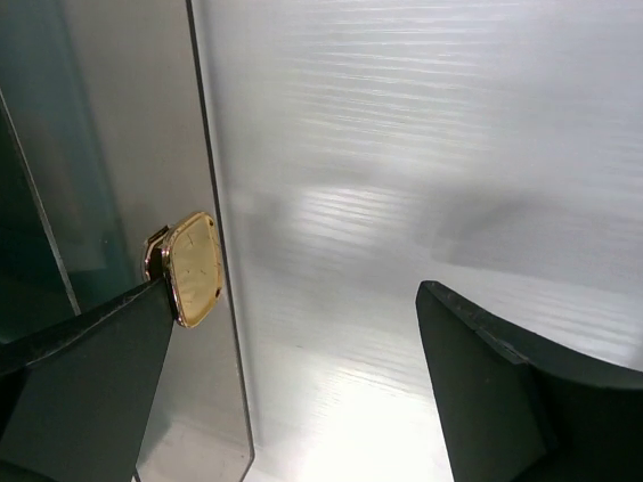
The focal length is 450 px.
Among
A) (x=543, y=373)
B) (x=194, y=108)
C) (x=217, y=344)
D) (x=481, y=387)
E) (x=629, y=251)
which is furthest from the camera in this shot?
(x=217, y=344)

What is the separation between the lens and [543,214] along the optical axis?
0.456 feet

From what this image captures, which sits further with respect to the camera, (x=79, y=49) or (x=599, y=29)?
(x=79, y=49)

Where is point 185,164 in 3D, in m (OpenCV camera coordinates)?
(-0.056, -0.031, 0.182)

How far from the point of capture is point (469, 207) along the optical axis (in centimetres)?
14.7

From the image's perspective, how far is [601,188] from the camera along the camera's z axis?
0.425ft

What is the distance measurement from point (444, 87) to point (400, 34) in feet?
0.065

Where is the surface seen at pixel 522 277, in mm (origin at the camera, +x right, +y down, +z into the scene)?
(68, 12, 152)

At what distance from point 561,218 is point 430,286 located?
4.5cm

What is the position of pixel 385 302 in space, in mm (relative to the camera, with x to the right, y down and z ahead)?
(26, 24, 178)

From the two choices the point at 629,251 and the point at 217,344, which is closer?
the point at 629,251

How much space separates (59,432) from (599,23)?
0.151 meters

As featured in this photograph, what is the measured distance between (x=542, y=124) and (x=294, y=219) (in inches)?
3.59

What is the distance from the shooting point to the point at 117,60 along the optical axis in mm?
169

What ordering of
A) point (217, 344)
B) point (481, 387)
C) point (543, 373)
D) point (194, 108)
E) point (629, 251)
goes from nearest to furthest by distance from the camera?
point (543, 373) → point (481, 387) → point (629, 251) → point (194, 108) → point (217, 344)

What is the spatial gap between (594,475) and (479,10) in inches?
4.34

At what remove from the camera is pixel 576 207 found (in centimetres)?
13.4

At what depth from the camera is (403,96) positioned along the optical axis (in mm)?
137

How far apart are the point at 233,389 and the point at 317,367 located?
0.203 feet

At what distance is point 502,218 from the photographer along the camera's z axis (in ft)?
0.474

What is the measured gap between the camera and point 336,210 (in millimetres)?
166

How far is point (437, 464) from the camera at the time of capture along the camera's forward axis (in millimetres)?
215

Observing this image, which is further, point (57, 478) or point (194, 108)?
point (194, 108)
